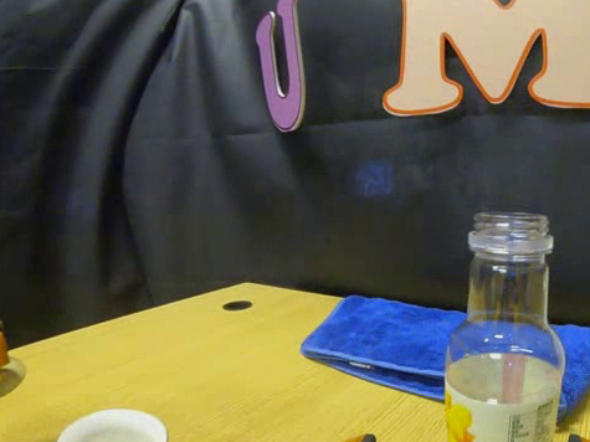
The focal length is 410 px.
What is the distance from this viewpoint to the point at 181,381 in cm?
42.2

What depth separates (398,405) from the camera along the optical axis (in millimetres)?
319

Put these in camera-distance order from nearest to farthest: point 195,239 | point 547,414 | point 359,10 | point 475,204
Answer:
point 547,414
point 475,204
point 359,10
point 195,239

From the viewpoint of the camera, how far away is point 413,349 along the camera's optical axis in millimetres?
374

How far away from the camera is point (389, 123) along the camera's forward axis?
582mm

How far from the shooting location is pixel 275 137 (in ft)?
2.501

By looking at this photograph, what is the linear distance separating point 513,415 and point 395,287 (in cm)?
48.6

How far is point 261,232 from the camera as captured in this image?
81.4cm

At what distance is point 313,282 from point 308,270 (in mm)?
28

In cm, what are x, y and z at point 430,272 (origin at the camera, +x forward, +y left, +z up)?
(56.4, -20.2, -8.8)

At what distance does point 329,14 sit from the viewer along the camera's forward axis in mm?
654

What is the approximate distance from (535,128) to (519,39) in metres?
0.149

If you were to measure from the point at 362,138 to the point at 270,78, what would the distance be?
10.76 inches

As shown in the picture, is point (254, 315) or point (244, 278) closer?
point (254, 315)

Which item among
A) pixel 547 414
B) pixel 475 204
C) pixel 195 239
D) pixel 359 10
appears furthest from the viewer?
pixel 195 239

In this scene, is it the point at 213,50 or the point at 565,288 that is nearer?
the point at 565,288

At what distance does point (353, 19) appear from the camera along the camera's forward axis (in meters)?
0.616

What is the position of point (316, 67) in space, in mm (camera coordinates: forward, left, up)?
(676, -9, 308)

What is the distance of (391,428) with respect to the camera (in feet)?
0.927

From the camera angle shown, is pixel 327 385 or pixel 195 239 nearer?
pixel 327 385

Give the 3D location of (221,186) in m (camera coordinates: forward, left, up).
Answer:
(0.807, 0.156, 0.079)

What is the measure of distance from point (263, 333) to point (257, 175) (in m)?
0.359

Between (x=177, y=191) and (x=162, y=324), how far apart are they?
30.8cm
